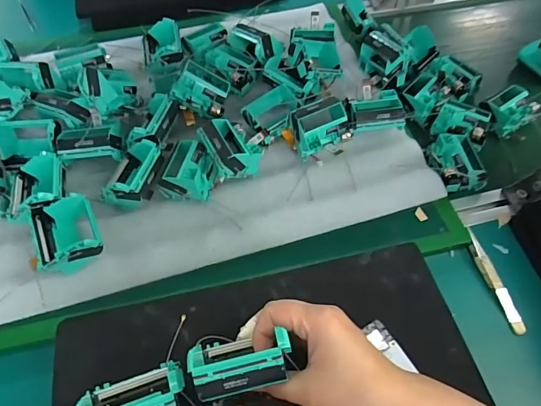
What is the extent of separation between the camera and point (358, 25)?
0.609 m

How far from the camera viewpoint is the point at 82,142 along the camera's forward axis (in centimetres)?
44.5

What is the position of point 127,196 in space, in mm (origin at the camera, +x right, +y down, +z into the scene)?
(-149, -7, 424)

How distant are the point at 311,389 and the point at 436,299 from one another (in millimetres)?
161

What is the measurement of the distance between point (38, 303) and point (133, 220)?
4.65 inches

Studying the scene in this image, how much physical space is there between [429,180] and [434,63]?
203 mm

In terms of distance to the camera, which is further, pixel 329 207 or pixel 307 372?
pixel 329 207

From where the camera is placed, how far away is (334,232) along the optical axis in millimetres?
454

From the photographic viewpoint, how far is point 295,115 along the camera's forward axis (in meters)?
0.461

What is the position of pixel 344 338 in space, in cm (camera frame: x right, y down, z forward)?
(5.0, 9.2, 27.5)

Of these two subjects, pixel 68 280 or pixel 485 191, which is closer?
pixel 68 280

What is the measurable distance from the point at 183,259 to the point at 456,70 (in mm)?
444

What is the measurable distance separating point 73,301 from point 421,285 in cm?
33.8

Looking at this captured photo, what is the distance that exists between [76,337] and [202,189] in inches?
7.30

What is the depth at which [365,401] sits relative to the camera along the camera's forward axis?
26.5cm

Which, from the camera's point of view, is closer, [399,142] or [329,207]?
[329,207]

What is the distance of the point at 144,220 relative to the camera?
0.446m

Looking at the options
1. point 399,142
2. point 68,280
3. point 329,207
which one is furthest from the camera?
point 399,142

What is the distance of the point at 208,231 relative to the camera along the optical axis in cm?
44.5

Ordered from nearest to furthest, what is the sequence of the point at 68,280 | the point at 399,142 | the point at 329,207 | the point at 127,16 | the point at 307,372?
the point at 307,372
the point at 68,280
the point at 329,207
the point at 399,142
the point at 127,16

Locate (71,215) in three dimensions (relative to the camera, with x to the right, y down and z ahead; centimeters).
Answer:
(-20.7, 1.3, 42.6)

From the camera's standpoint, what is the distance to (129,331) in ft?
1.172

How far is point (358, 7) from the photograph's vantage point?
0.642 metres
